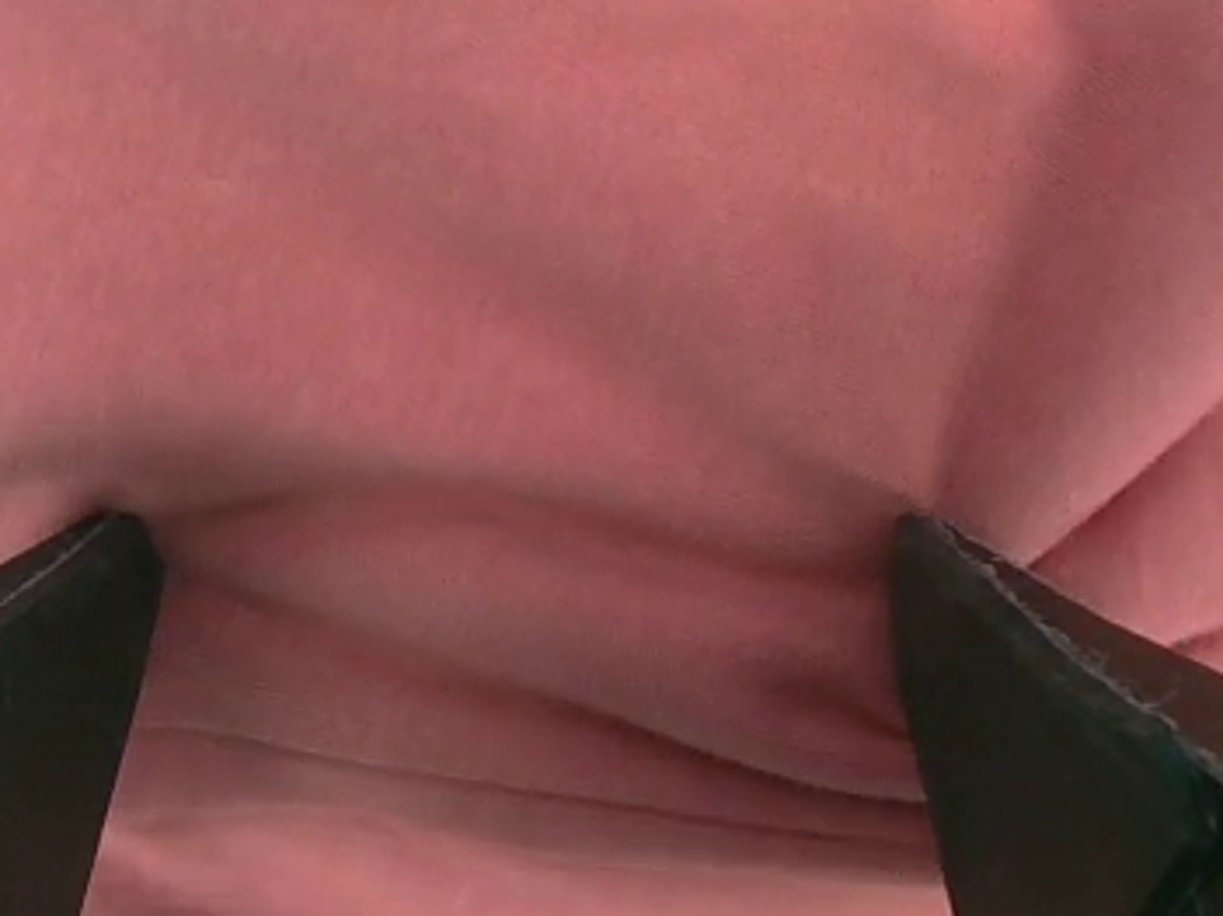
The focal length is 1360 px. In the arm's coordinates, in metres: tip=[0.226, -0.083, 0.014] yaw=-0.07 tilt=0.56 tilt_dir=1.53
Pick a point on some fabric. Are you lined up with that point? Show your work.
Fabric: pixel (517, 137)
Spot straight below the gripper: (515, 548)
Offset right in the picture: about 0.001 m
Offset up in the picture: about 0.045 m
Picture right, in the arm's axes = (cos(yaw), sin(yaw)) = (cos(-0.07), sin(-0.07)) = (0.998, -0.070)
Picture up, in the arm's axes = (-sin(yaw), cos(yaw)) = (0.070, 0.998)
Move = offset right * picture right + offset up * picture up = 0.001 * (0.998, -0.070) + 0.045 * (0.070, 0.998) = (0.004, 0.045) m
Target = tip + move = (0.226, -0.083) + (0.004, 0.045) = (0.230, -0.038) m
Distance to move = sqrt(0.004^2 + 0.045^2) = 0.045 m
Lined up (within 0.02 m)? 0.045 >= 0.02, so no
